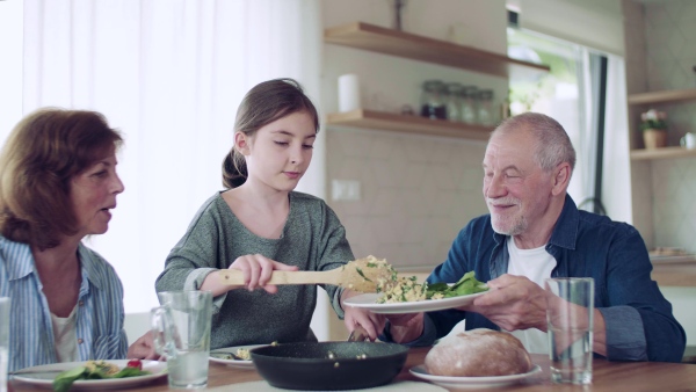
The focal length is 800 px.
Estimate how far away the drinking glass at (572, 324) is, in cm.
131.6
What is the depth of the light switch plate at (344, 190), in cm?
378.3
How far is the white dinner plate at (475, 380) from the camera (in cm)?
129.9
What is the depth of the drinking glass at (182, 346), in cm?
130.6
